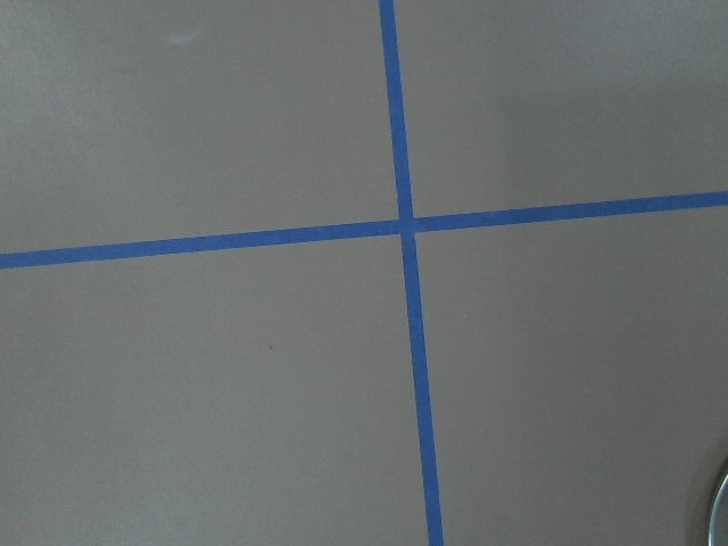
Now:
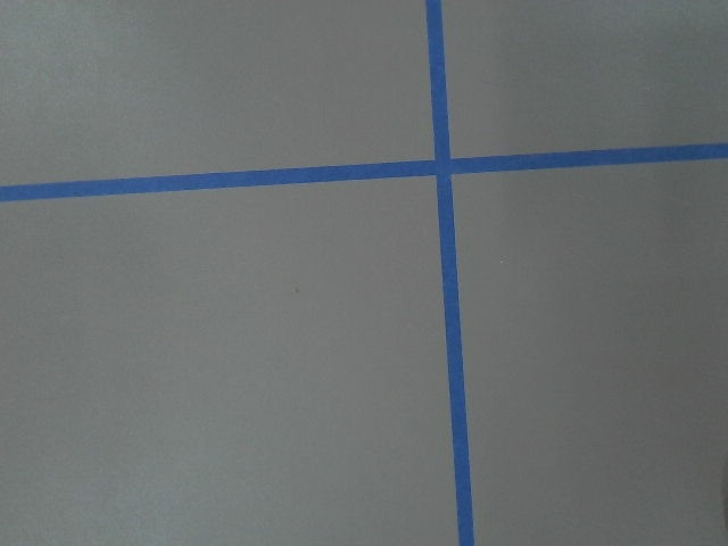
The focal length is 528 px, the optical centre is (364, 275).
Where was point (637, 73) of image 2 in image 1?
[587, 133]
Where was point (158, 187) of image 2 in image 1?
[136, 252]
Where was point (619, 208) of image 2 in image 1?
[575, 261]
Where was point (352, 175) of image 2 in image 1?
[320, 236]
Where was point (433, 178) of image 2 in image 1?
[398, 236]
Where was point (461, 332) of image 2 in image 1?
[429, 383]
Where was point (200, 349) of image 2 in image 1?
[179, 407]
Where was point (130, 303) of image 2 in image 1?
[110, 363]
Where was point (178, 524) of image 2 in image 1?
out of view
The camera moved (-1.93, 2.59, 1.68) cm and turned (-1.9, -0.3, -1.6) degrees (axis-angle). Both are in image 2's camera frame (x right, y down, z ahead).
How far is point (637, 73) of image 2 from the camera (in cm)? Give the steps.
Match in image 1: (587, 133)
Lens distortion: small
With the camera's turn undone = (587, 133) rotated by (1.9, 0.3, 1.6) degrees = (597, 120)
Parallax in y = 120 - 73 = 47 px
Pixels from centre = 120 - 275 = -155 px
Depth = (focal length · move down - pixels from centre · move ahead) / parallax = (528 · 2.59 - (-155) · 1.68) / 47 = (1367.52 - (-260.4)) / 47 = 1627.92 / 47 = 34.6 cm
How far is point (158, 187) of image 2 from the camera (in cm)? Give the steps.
Match in image 1: (136, 252)
Lens distortion: small
With the camera's turn undone = (136, 252) rotated by (1.9, 0.3, 1.6) degrees = (140, 228)
Parallax in y = 228 - 187 = 41 px
Pixels from centre = 228 - 275 = -47 px
Depth = (focal length · move down - pixels from centre · move ahead) / parallax = (528 · 2.59 - (-47) · 1.68) / 41 = (1367.52 - (-78.96)) / 41 = 1446.48 / 41 = 35.3 cm
